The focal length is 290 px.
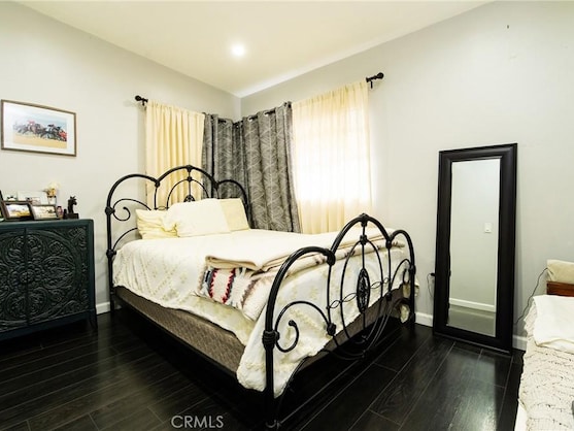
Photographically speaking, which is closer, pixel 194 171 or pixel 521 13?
pixel 521 13

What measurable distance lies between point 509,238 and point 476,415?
124 centimetres

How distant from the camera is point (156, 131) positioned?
3.02 m

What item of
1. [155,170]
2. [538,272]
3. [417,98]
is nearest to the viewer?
[538,272]

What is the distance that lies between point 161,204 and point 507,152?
3179 millimetres

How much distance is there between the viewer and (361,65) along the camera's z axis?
2.89m

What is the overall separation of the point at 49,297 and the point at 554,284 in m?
3.49

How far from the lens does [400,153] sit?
266cm

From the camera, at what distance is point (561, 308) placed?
1.46 metres

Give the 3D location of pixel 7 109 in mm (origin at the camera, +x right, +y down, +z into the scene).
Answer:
(-2192, -829, 2176)

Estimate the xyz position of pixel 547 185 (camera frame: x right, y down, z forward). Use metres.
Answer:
(1.81, -0.21, 2.04)

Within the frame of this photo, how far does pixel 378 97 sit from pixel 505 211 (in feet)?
4.79

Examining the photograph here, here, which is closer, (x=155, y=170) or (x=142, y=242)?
(x=142, y=242)

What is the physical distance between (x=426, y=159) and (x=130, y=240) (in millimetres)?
2968

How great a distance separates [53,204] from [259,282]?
211 centimetres

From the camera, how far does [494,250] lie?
7.22 ft

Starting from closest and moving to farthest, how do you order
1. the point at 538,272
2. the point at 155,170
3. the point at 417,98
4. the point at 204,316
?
the point at 204,316 → the point at 538,272 → the point at 417,98 → the point at 155,170

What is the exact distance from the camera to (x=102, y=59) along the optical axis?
2.70 meters

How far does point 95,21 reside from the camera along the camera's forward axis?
242cm

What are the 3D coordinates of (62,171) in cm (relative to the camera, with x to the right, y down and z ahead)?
(-198, -39, 246)

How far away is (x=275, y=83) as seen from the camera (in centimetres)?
362

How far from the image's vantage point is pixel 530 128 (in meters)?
2.09

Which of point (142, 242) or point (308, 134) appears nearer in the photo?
point (142, 242)
